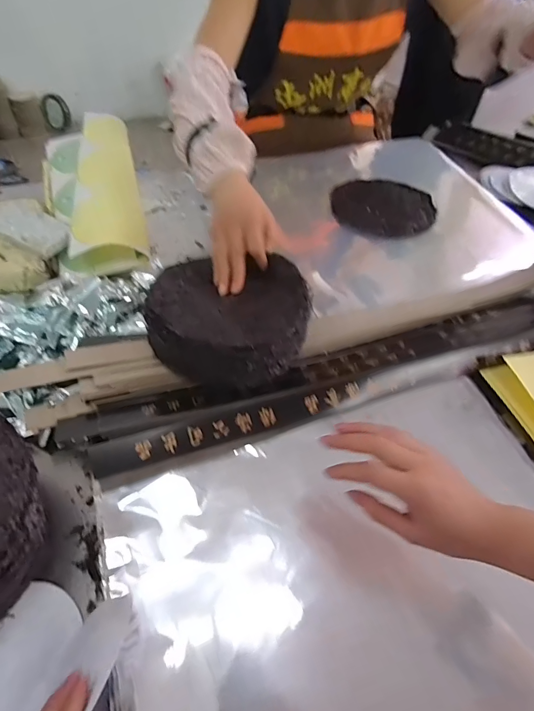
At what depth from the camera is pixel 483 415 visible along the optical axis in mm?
549

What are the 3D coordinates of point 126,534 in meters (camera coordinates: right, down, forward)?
(-0.151, 0.190, 0.400)

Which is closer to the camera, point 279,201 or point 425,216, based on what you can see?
point 425,216

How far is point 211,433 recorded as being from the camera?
1.513ft

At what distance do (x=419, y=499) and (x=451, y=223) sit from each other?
0.821 metres

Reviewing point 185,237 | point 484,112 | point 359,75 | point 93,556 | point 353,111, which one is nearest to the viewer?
point 93,556

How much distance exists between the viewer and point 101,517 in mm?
409

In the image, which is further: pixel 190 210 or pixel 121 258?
pixel 190 210

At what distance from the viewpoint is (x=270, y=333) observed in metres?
0.465

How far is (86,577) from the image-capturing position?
0.385 meters

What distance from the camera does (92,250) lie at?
616 mm

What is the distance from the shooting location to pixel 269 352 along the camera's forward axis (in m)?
0.470

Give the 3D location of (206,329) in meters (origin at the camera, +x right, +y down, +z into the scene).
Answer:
(-0.073, -0.029, 0.456)

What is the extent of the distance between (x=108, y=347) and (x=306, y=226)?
0.734 metres

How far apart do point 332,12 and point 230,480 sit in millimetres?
825

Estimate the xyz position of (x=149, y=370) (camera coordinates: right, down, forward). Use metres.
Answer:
(-0.150, 0.019, 0.483)

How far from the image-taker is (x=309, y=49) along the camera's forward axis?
2.584 feet

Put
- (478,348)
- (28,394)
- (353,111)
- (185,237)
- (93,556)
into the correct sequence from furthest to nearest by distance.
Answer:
1. (353,111)
2. (185,237)
3. (478,348)
4. (28,394)
5. (93,556)

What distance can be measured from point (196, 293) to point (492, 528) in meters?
0.392

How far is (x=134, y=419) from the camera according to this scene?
44.8 cm

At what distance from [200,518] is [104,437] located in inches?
5.61

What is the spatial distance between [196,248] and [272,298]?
11.41 inches

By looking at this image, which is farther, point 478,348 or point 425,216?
point 425,216
